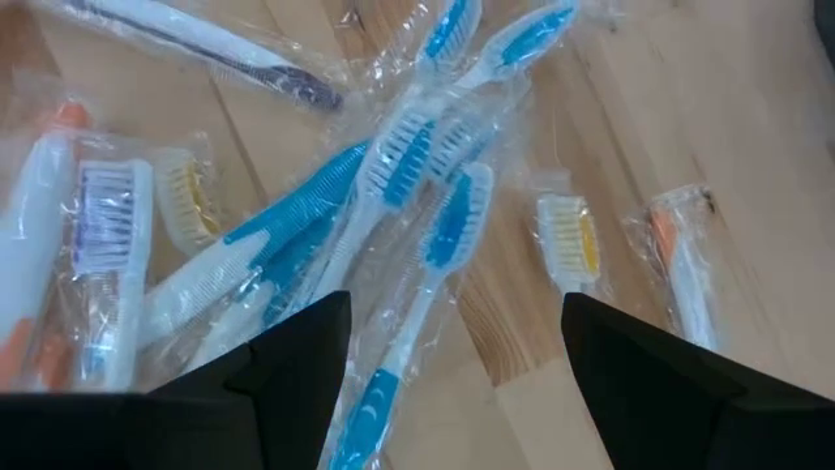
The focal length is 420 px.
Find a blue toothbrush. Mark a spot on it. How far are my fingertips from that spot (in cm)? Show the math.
Where the fingertips would meet: pixel (459, 308), depth ≈ 10.9 cm
Blue toothbrush: pixel (230, 261), depth ≈ 12.5 cm
Ahead = object depth − fingertip depth = 12.5 − 10.9 = 1.6 cm
Right of the fingertips ≈ -6.6 cm
Down from the fingertips ≈ -1.1 cm
Total distance = √(ahead² + right² + down²) = √(1.6² + (-6.6)² + (-1.1)²) = 6.9 cm
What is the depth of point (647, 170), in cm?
15.4
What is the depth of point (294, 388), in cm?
7.1
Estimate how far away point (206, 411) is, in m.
0.047
